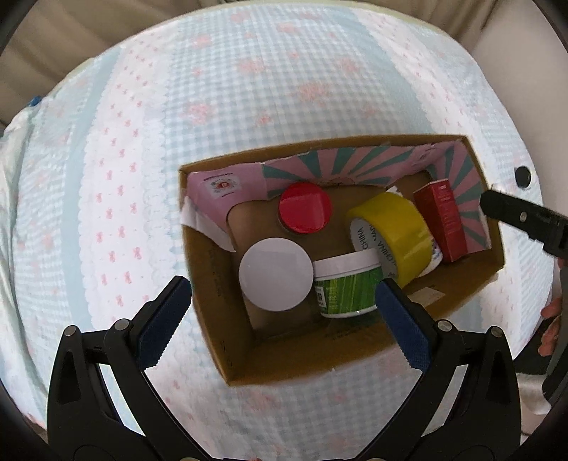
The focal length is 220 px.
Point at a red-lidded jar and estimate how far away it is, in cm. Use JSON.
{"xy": [304, 208], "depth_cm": 20.3}
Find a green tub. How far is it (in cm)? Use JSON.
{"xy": [346, 287], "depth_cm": 17.2}
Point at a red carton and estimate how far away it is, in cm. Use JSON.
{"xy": [442, 220], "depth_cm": 21.4}
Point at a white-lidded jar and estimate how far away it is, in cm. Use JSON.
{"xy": [276, 274], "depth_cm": 18.8}
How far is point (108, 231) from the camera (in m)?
0.222
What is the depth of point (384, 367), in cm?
20.6
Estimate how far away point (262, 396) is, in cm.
19.3
